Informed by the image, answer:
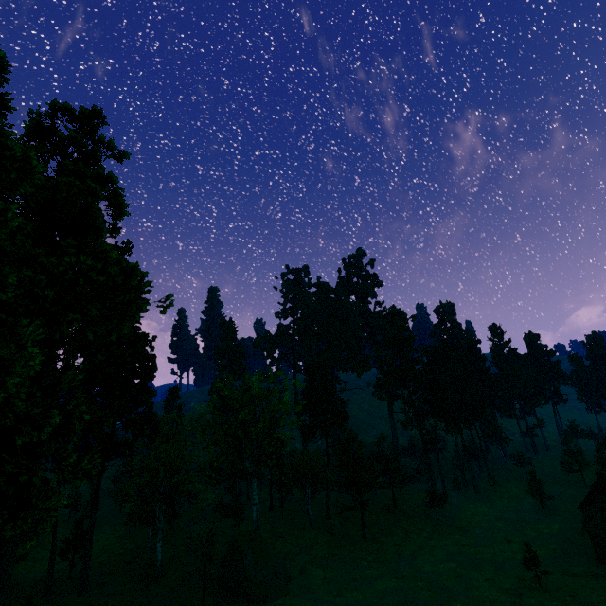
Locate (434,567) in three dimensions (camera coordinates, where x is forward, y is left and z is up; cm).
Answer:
(3444, -1490, -3008)

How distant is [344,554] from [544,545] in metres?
24.3

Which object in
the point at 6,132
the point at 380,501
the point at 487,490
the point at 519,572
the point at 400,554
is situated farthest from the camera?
the point at 487,490

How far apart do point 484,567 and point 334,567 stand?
54.7 ft

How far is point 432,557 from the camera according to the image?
37.2 m

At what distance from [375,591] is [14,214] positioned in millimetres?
42309

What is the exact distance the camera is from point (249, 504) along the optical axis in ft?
198

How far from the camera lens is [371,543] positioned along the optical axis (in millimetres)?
41062

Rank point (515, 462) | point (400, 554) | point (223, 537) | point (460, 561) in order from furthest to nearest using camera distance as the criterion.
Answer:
point (515, 462) > point (223, 537) > point (400, 554) > point (460, 561)

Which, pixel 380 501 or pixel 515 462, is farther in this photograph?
pixel 515 462

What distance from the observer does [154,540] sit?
45.5 m

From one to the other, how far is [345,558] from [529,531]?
25420 millimetres

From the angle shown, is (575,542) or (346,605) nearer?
(346,605)

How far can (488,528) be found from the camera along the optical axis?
4372cm

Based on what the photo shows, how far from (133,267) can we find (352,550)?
4442 centimetres

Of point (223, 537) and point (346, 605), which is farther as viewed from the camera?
point (223, 537)

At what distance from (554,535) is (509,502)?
1858 centimetres

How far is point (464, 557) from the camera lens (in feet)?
119

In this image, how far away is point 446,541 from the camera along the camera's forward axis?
41.5 metres

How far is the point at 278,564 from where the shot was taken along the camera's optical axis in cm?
3453

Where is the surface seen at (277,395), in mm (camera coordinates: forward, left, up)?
(42438, 3514, -12930)

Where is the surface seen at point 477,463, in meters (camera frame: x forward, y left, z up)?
(70.69, -40.76, -37.44)

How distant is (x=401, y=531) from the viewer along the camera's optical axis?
43.6 meters
